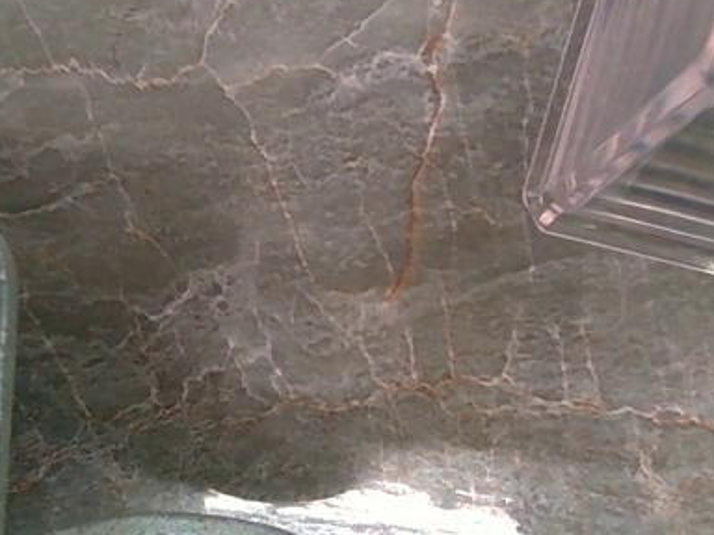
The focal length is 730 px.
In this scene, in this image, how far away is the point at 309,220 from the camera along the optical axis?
10.8cm

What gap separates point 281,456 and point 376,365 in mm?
22

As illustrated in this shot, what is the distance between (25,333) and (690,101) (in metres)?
0.10

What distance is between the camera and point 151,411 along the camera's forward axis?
11.6 centimetres

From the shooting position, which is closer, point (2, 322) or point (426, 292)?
point (2, 322)

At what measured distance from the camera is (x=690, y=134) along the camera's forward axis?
0.334ft

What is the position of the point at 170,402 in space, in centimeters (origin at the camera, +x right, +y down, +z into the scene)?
(-3.0, 2.2, 11.6)

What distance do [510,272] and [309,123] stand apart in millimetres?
36

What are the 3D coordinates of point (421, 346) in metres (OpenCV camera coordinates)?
(0.010, 0.012, 0.111)

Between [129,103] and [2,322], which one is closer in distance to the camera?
[2,322]

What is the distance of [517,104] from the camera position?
0.10 metres

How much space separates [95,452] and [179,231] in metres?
0.04

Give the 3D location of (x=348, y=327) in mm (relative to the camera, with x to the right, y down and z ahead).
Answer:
(-1, 9, 111)

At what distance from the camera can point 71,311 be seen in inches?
4.49

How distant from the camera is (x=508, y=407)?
11.1 centimetres

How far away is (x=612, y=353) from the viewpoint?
0.11 m

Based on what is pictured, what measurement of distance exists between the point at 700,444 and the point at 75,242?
10.1 cm

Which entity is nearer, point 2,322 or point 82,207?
point 2,322

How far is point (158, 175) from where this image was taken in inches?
4.28

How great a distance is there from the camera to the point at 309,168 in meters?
0.11

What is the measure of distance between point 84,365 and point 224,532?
0.118 feet
